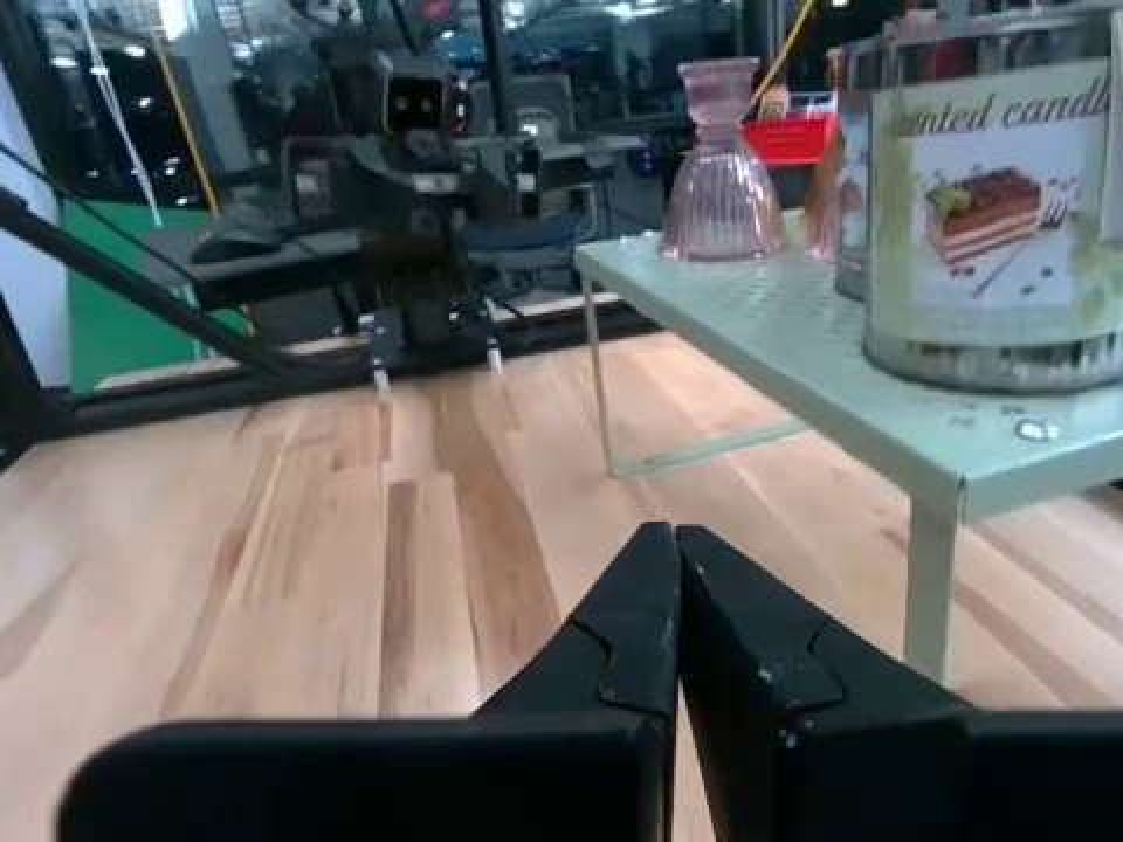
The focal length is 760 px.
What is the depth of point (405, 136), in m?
0.540
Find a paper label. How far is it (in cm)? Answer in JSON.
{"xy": [997, 277], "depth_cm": 18.7}
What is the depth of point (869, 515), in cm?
42.7
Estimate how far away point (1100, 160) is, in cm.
17.3
